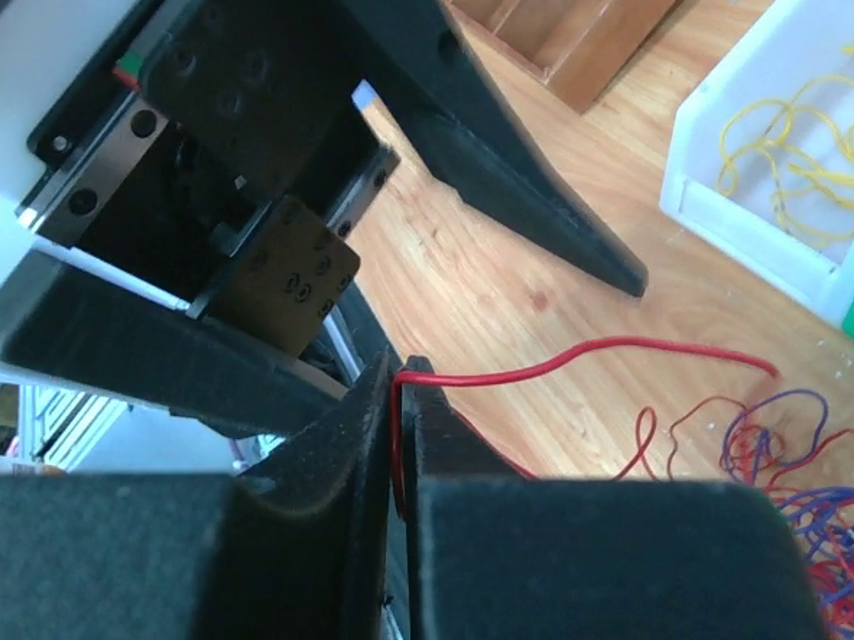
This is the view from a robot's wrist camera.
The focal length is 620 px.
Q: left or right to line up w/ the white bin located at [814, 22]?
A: Should be right.
